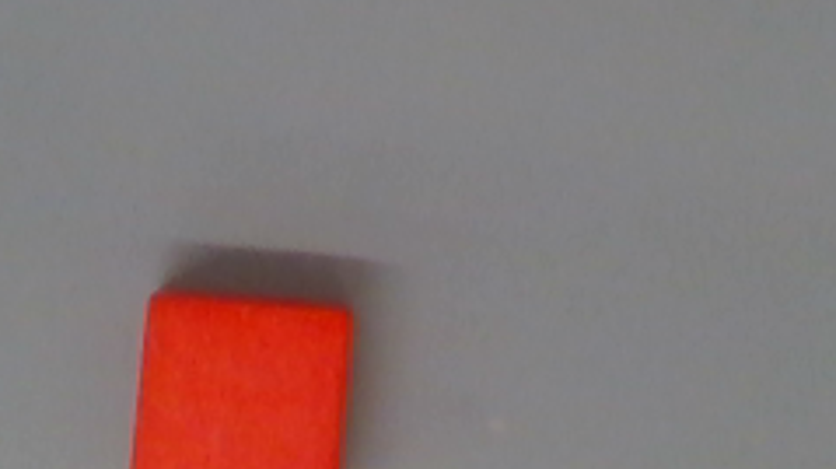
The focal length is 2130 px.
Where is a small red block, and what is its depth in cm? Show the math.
Pixel: (239, 400)
Edge pixels: (142, 393), (344, 413)
Span in pixels = sqrt((344 - 142)**2 + (413 - 393)**2) = 203 px
True span ~ 4.4 cm
Depth = focal length * true span / span in pixels = 2130 * 4.4 / 203 = 46.2 cm
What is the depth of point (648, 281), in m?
0.48
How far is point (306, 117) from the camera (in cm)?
48.4
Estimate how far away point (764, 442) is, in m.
0.48
